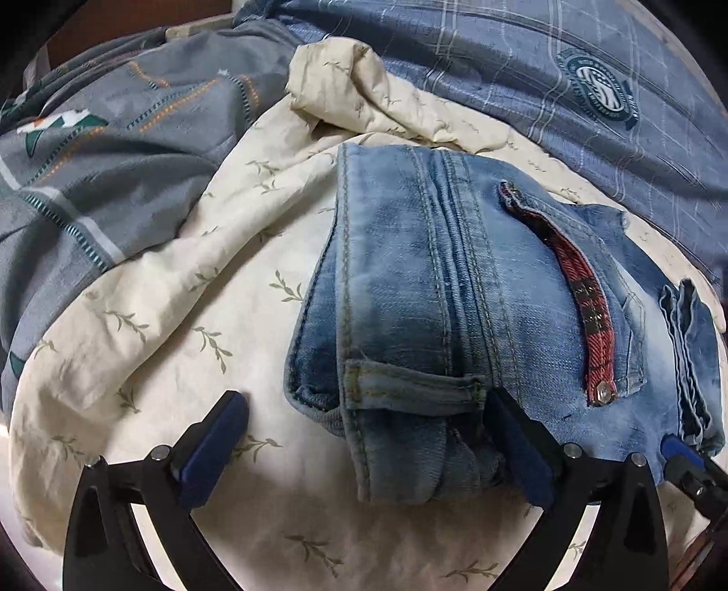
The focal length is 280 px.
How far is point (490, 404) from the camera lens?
0.290 feet

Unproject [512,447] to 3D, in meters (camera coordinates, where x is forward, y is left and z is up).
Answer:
(0.077, -0.050, -0.045)

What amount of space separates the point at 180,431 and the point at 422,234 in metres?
0.131

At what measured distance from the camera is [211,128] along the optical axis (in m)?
0.148

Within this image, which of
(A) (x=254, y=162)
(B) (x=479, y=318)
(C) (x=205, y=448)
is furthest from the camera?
(A) (x=254, y=162)

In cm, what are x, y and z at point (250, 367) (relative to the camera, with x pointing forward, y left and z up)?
(11.3, 4.9, -2.4)

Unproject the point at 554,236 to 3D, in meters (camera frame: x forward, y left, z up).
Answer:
(0.112, -0.096, 0.039)

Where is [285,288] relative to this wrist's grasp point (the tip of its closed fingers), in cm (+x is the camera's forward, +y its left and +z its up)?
(0.4, 3.8, 4.7)

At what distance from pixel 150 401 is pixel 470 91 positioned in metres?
0.440

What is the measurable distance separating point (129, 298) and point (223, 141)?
0.135 metres

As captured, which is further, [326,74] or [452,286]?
[326,74]

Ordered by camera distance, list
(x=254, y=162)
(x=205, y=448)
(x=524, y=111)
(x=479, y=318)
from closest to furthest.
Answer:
(x=205, y=448) < (x=479, y=318) < (x=254, y=162) < (x=524, y=111)

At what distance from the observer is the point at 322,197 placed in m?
0.173

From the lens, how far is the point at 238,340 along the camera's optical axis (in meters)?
0.118

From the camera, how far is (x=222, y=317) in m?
0.123

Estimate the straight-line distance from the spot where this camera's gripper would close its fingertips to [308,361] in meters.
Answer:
0.033

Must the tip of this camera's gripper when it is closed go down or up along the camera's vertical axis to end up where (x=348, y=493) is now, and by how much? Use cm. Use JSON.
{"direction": "down", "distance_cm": 3.5}

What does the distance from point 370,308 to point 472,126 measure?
323mm

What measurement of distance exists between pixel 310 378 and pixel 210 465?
0.174 feet

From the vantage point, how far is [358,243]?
98 mm

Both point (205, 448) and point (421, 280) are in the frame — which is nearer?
point (205, 448)

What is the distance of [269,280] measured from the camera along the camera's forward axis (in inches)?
5.35

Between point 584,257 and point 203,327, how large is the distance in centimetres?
18.8

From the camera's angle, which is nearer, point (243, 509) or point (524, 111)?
point (243, 509)

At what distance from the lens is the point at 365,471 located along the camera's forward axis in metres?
0.080

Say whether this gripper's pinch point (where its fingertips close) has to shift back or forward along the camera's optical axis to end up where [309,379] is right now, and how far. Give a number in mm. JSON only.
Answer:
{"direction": "back", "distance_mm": 22}

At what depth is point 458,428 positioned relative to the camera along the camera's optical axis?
0.288 feet
